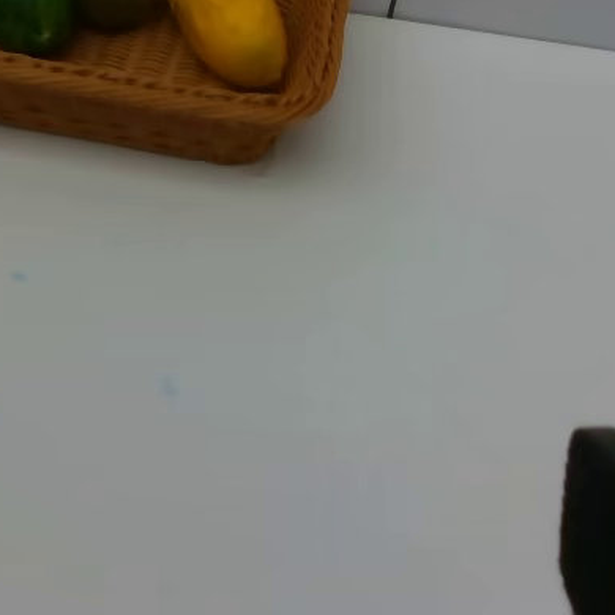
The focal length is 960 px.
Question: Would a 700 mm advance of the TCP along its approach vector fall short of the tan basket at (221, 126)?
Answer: No

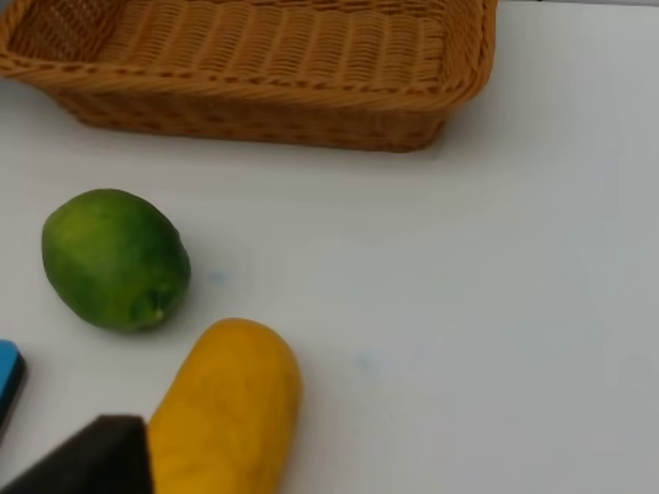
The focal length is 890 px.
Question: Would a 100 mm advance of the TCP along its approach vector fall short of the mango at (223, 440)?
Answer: Yes

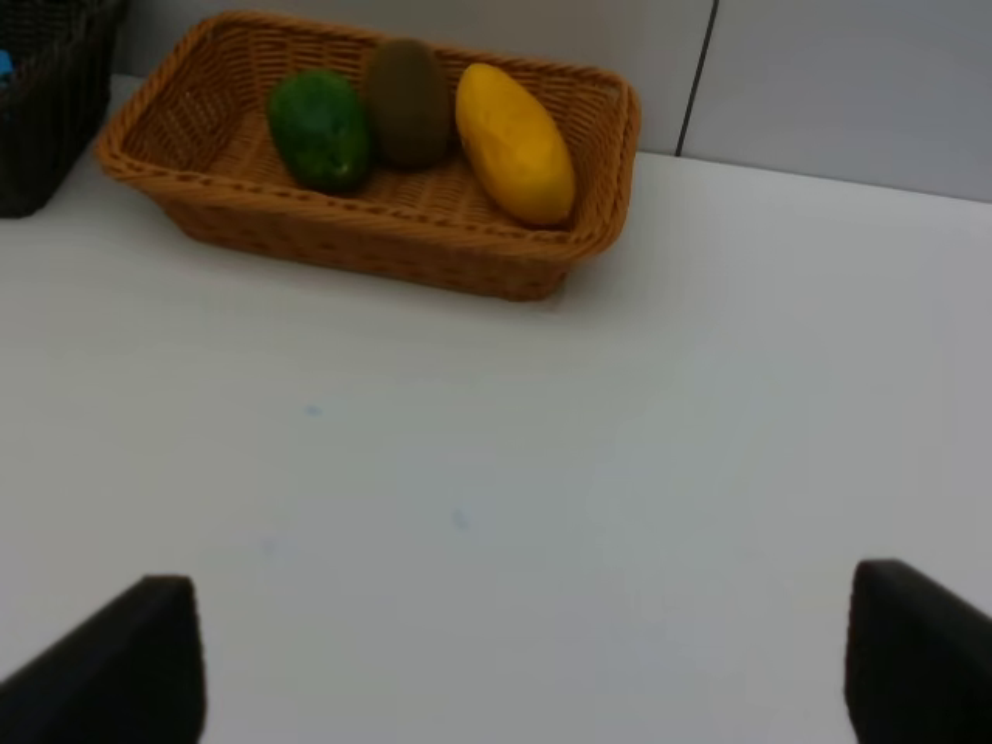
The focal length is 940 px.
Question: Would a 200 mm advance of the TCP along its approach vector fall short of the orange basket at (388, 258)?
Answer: Yes

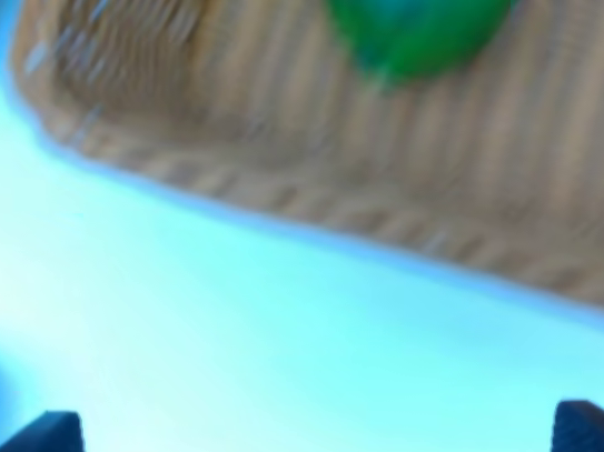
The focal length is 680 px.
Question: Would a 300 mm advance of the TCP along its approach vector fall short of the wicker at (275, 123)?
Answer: No

